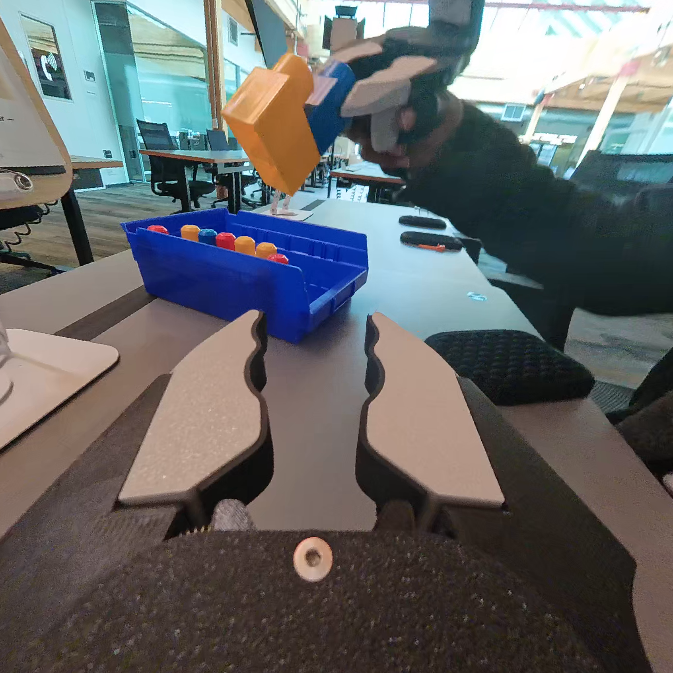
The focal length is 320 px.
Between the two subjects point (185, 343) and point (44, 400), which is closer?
point (44, 400)

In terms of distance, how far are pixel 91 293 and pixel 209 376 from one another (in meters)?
0.489

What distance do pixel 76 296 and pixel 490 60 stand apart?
6761mm

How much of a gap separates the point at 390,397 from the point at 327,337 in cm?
33.4

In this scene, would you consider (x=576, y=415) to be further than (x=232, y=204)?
No

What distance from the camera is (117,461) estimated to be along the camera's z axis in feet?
0.211

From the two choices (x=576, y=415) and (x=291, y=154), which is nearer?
(x=291, y=154)

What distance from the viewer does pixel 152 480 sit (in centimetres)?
6.1

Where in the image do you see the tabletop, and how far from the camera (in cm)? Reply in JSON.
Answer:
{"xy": [412, 283], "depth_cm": 63.7}

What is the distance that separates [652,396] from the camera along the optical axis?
0.341 m

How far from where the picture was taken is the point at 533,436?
0.307 meters

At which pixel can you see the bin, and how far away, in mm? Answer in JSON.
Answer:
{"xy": [251, 275], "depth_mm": 363}

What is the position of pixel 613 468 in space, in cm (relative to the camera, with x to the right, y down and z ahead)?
(23.3, 11.1, 28.5)

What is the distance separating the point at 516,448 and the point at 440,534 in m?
0.026

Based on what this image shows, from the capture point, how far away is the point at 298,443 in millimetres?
263

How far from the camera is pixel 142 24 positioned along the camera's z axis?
4708mm

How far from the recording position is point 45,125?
27.5cm

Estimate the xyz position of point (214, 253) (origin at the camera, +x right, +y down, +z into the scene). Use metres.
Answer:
(-0.145, -0.098, 0.368)

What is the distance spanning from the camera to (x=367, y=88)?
0.756 feet
